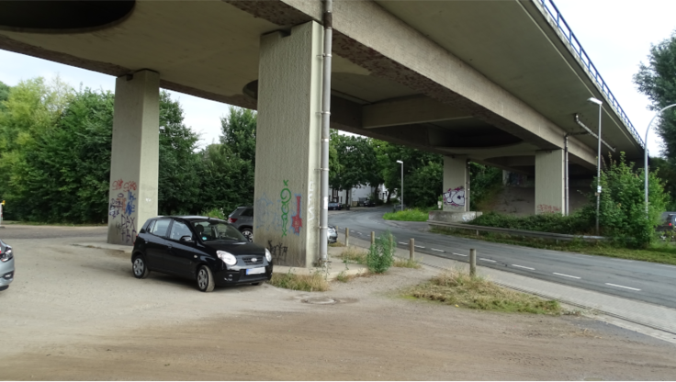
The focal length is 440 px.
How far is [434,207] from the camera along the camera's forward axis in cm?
5612

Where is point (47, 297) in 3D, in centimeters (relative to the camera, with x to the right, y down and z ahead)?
(-514, 188, 777)

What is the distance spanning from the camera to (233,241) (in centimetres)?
954

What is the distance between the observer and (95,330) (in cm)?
579

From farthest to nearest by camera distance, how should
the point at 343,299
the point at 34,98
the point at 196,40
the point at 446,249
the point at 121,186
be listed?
the point at 34,98, the point at 446,249, the point at 121,186, the point at 196,40, the point at 343,299

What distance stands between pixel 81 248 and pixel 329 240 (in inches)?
358

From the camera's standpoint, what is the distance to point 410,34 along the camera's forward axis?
1334cm

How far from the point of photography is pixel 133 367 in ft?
14.5

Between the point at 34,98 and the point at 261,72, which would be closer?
the point at 261,72

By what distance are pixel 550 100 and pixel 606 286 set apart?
1273cm

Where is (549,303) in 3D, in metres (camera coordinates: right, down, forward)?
(4.06, 2.16, 8.41)

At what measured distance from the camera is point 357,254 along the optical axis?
533 inches

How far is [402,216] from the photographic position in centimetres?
4666

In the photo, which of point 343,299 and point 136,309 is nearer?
point 136,309

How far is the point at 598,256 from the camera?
742 inches

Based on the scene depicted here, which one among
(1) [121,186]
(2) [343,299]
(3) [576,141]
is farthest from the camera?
(3) [576,141]

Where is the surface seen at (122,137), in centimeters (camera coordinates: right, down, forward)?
(-809, -202, 1648)

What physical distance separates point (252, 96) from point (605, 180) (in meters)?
17.5

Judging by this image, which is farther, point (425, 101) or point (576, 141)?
point (576, 141)

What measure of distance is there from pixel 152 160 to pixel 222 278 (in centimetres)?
950

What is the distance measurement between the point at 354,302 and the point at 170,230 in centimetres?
449

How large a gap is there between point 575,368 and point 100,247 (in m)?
15.0

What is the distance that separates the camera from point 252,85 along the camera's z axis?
18.3 metres
